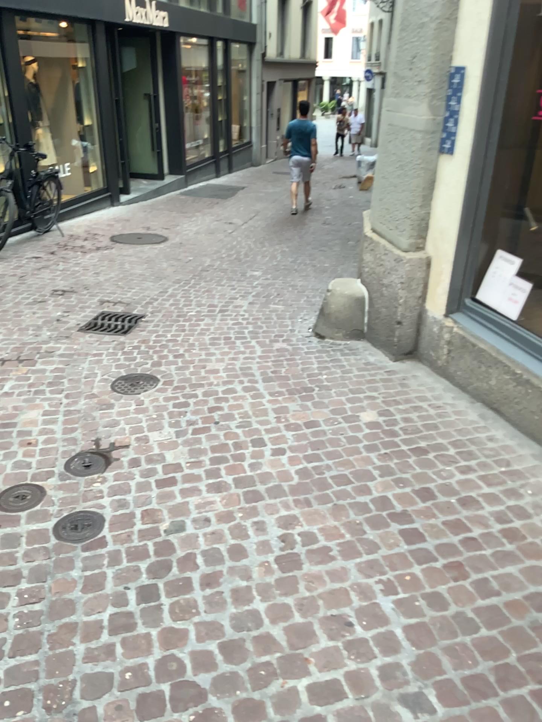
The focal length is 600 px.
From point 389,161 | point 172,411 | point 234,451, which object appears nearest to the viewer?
point 234,451

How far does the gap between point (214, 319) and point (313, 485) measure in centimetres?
237

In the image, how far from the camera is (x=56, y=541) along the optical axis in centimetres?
235

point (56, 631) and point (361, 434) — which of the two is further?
point (361, 434)

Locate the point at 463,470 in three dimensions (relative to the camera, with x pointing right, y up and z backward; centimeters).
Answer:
(89, -54, -276)

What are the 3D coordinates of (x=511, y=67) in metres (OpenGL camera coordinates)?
(1.26, 1.49, -3.11)

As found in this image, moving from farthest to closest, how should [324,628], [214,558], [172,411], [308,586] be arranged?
1. [172,411]
2. [214,558]
3. [308,586]
4. [324,628]

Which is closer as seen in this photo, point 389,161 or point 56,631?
point 56,631

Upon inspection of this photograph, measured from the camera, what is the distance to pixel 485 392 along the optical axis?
10.7ft

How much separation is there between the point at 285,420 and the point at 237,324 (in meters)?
1.60

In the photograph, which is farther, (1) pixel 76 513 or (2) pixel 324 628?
(1) pixel 76 513

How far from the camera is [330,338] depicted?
433 cm

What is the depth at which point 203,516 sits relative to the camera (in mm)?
2494

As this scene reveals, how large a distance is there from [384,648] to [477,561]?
57 centimetres

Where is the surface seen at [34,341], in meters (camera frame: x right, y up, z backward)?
(-1.72, 0.09, -4.36)

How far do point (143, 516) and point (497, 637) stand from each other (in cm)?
140

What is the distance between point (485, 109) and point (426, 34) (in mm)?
561

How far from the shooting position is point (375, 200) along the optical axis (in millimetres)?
4043

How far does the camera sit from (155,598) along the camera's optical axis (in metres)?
2.07

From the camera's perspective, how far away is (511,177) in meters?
3.36

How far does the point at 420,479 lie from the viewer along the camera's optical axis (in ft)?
8.87

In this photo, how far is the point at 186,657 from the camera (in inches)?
72.5

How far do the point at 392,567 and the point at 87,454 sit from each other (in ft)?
5.13
